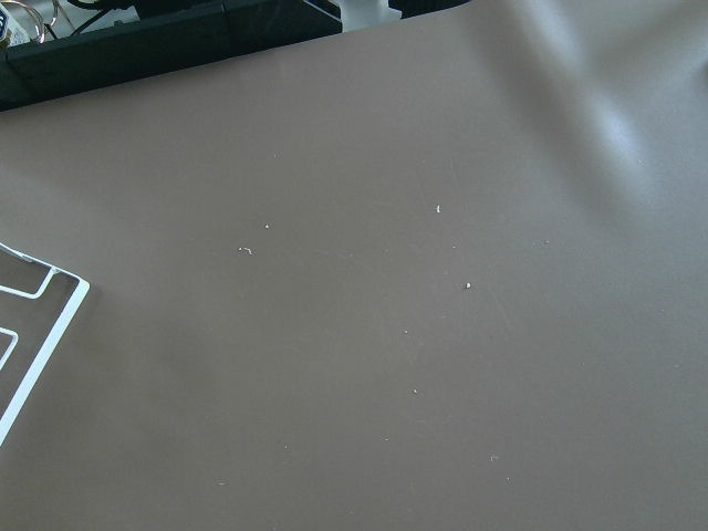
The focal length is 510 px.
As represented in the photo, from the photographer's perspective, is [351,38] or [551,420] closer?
[551,420]

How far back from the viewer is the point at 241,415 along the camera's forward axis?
0.386 metres

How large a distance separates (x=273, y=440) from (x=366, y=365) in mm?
89

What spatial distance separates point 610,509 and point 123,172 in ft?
1.545

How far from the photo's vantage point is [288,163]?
0.453 metres

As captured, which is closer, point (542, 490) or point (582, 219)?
point (542, 490)

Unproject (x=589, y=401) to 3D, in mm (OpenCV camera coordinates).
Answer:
(181, 102, 397)

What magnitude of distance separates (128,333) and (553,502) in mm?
344

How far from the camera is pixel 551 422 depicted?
39.2 centimetres

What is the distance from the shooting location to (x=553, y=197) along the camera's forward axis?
45.0 cm

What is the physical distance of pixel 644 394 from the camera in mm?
400

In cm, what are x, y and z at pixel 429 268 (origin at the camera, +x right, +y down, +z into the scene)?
(6.2, 0.0, 42.7)

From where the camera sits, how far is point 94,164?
44.7 cm

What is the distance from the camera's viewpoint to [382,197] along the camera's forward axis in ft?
1.460

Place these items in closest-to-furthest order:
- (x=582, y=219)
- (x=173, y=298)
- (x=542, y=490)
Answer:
(x=542, y=490)
(x=173, y=298)
(x=582, y=219)

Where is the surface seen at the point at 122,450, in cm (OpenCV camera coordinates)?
(-17.0, 13.3, 37.6)

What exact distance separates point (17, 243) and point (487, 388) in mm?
397

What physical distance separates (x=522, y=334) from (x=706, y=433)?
155 mm

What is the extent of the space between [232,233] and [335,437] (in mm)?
184

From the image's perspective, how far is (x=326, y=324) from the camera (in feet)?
1.342

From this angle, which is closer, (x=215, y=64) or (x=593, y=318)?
(x=593, y=318)

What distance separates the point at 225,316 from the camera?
1.340 ft

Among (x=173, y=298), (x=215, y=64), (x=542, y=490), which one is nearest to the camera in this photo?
(x=542, y=490)
